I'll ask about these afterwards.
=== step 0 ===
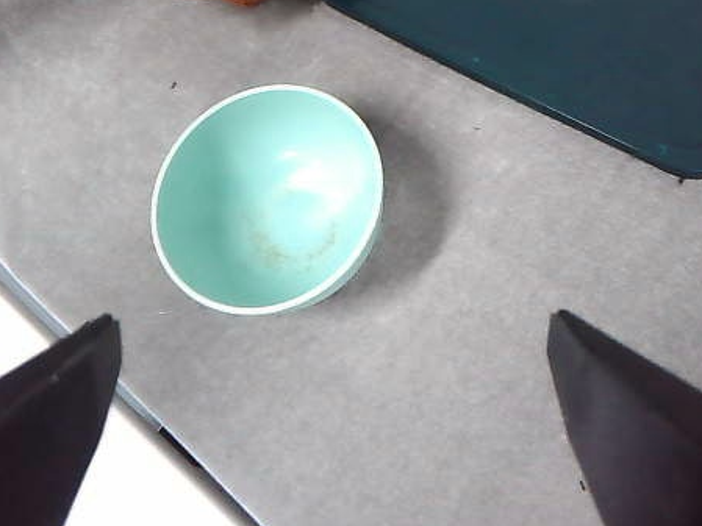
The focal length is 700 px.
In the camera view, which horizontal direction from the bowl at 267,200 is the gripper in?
right

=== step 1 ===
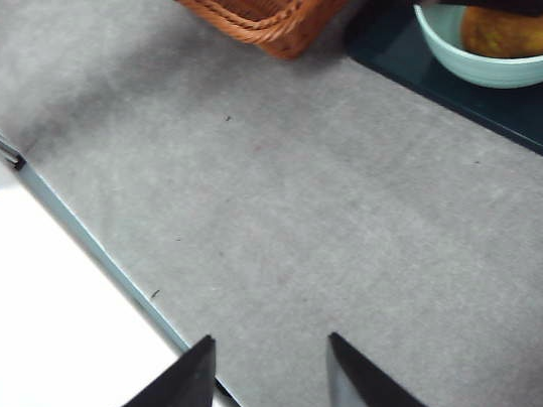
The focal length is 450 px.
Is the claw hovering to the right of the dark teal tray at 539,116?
no

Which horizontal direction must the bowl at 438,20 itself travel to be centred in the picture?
left

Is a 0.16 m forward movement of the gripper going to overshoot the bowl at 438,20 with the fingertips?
no

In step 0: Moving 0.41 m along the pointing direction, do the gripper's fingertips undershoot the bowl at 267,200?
no

